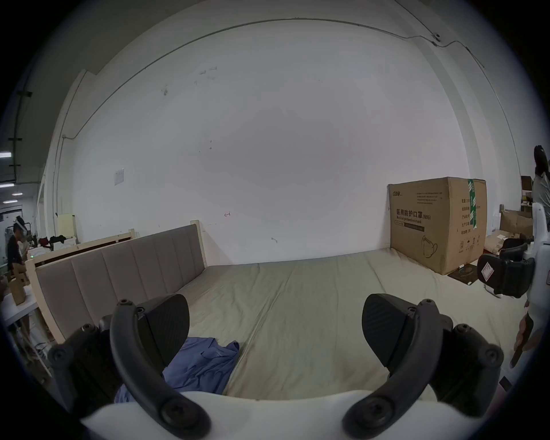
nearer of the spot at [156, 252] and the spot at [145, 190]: spot at [156, 252]
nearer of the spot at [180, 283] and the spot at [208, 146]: spot at [180, 283]
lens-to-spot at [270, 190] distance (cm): 113
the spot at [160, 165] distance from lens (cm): 118
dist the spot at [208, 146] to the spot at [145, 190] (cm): 77
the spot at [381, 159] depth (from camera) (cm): 103
